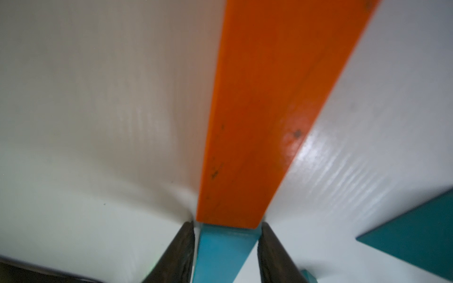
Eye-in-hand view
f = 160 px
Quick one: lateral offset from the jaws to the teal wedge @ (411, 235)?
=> 98mm to the right
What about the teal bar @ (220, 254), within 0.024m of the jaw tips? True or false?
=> true
